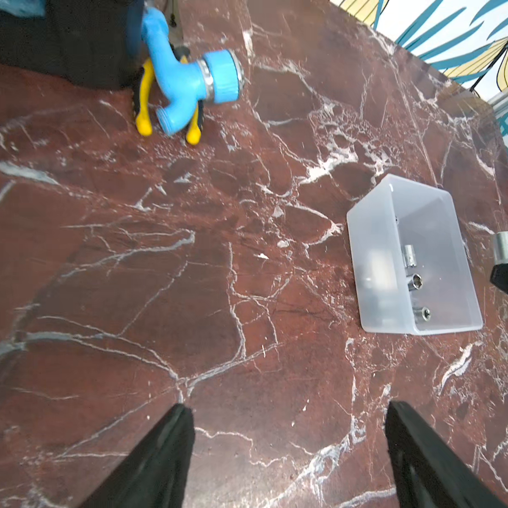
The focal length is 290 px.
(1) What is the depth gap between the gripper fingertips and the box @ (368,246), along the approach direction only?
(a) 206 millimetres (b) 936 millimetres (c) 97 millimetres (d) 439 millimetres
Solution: (a) 206 millimetres
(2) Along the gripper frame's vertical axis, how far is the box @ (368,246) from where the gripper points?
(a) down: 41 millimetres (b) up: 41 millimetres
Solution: (a) down: 41 millimetres
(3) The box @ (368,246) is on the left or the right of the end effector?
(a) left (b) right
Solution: (b) right
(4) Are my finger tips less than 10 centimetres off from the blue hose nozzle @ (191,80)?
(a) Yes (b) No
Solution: (b) No
